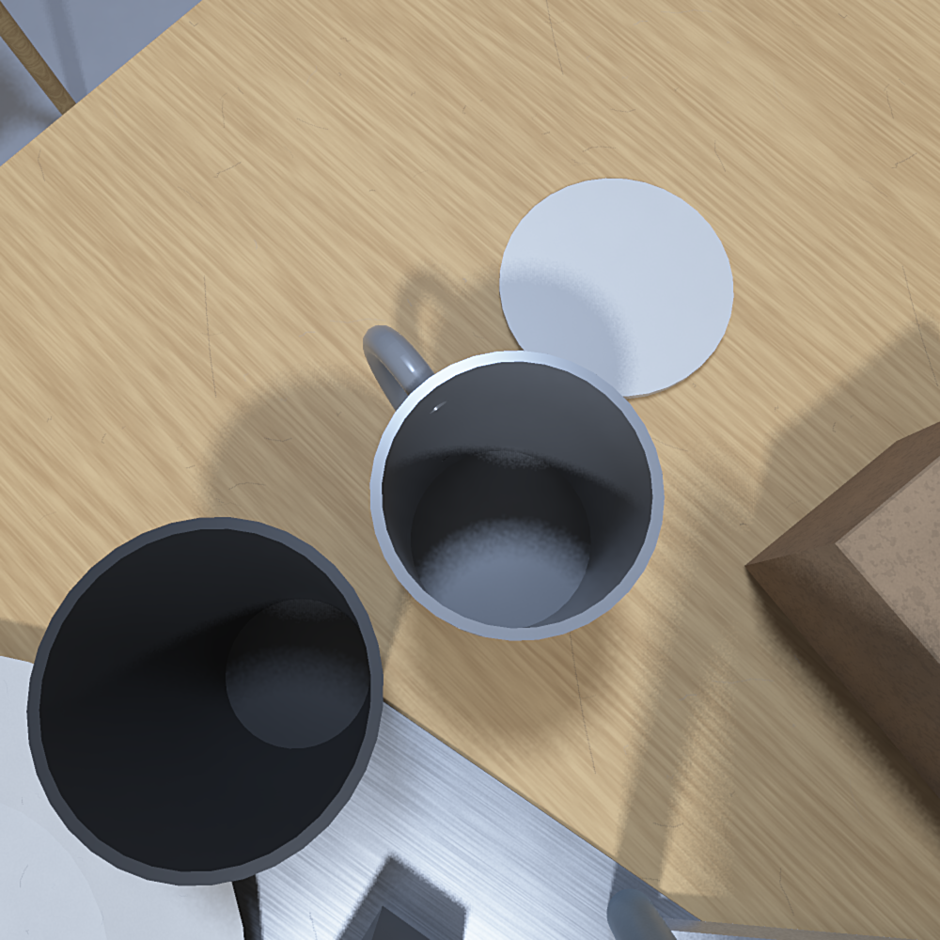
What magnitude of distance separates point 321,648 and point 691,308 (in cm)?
19.9

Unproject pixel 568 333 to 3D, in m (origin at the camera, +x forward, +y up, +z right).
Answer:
(0.321, 0.056, 0.040)

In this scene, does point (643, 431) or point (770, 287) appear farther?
point (770, 287)

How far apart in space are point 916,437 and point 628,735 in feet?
0.502

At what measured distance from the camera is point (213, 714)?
0.273 metres

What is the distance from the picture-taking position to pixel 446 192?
338 mm

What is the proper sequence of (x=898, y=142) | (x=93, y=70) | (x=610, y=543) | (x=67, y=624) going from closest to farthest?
1. (x=67, y=624)
2. (x=610, y=543)
3. (x=898, y=142)
4. (x=93, y=70)

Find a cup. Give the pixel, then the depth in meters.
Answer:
(205,701), 0.271 meters

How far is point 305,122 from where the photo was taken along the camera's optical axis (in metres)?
0.345

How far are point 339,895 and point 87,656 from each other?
137 millimetres

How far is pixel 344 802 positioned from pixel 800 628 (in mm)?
192

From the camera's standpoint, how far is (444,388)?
213 mm

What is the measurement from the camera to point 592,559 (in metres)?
0.291

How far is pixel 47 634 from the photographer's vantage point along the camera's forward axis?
0.627ft

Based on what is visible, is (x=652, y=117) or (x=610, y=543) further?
(x=652, y=117)

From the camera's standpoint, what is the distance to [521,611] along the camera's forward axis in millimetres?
298

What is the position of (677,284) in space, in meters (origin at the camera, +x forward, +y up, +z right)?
(0.325, 0.077, 0.086)

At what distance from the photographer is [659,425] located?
317 mm
